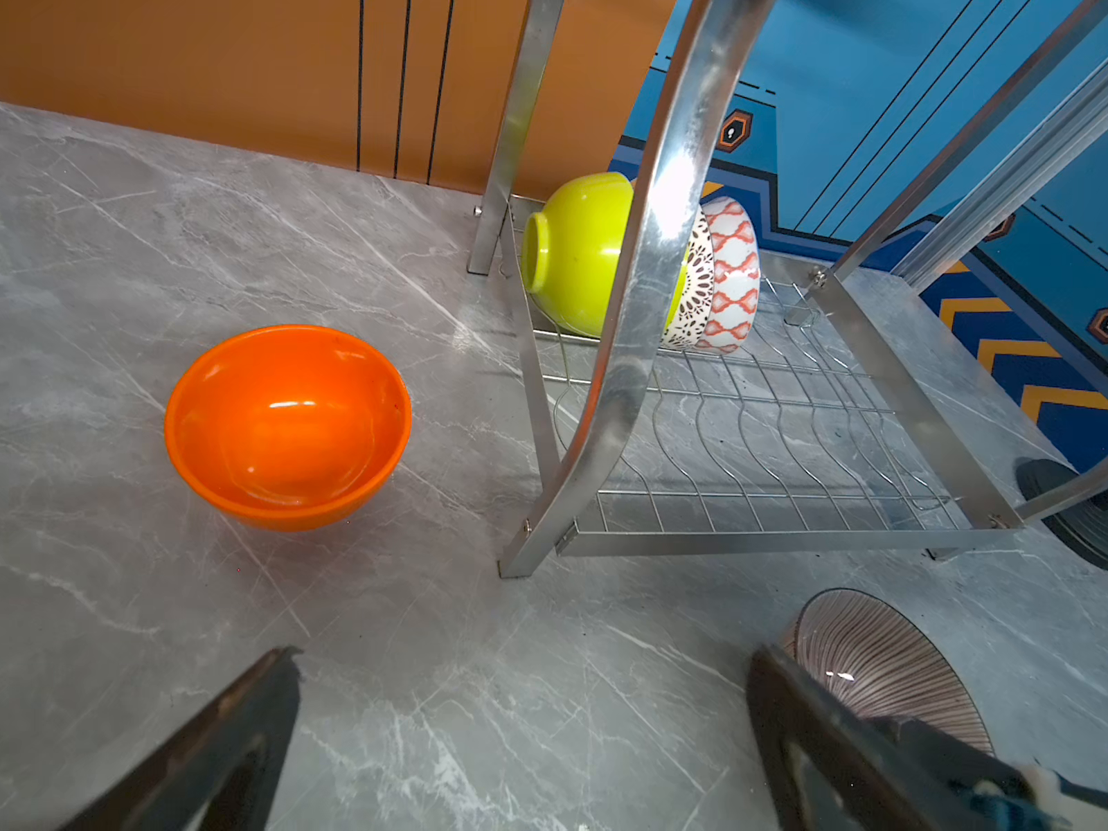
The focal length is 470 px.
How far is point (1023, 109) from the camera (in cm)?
59.7
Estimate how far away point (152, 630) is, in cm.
21.4
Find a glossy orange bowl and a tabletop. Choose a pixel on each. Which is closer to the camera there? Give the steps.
Glossy orange bowl: pixel (286, 425), depth ~ 26.4 cm
Tabletop: pixel (57, 503), depth ~ 23.1 cm
Compare the depths: 23.1 < 26.4
Closer to the camera: tabletop
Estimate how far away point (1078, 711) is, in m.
0.35
